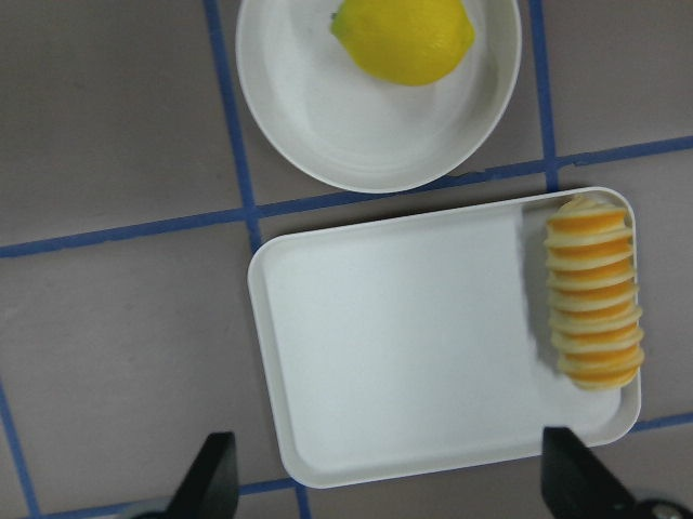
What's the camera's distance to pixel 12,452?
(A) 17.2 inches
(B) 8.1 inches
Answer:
A
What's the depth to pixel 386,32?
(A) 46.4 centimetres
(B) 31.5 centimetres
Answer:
B
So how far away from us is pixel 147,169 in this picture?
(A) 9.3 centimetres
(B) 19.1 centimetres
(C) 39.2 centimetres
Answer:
C
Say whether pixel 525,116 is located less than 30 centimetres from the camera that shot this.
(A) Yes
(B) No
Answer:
B
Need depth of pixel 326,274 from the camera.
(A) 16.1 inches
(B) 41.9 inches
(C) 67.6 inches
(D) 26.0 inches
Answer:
A
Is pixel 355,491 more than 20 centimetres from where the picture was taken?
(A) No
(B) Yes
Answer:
B
